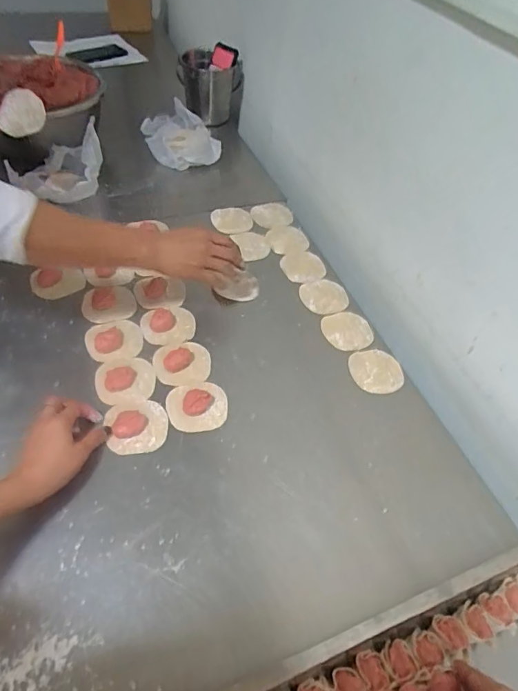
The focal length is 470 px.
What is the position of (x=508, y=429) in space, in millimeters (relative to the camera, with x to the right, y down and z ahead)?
(318, 107, 599)

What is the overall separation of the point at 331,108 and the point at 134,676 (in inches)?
38.58

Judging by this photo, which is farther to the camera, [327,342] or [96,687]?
[327,342]

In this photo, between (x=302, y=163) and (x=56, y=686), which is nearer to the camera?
(x=56, y=686)

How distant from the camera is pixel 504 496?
0.63 metres

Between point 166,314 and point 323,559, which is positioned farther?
point 166,314

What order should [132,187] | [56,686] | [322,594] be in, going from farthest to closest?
[132,187]
[322,594]
[56,686]

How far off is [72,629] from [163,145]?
87.9 centimetres

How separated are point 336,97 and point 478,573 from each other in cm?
86.0

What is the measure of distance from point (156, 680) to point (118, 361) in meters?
0.39

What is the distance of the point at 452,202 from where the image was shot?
2.023 feet

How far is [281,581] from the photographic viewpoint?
504 mm

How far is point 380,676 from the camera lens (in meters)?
0.43

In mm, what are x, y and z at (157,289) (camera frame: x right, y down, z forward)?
(-166, -92, 765)

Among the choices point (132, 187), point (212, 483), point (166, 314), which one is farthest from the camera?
point (132, 187)

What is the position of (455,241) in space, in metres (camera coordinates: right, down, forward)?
(0.259, -0.137, 0.617)

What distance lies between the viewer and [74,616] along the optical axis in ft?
1.52

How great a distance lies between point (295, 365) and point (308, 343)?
4.8 centimetres

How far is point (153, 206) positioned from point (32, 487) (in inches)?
24.06

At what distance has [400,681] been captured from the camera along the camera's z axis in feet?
1.41

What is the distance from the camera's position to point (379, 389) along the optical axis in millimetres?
671

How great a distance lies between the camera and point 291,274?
81.3 centimetres

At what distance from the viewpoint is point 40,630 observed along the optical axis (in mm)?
453
